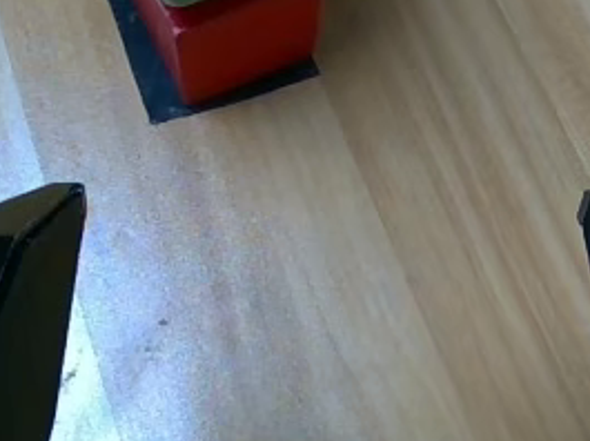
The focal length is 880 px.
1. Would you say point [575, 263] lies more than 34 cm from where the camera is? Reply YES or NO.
NO
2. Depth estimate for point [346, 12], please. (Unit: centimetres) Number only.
25.4
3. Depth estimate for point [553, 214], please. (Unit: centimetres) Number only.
23.4
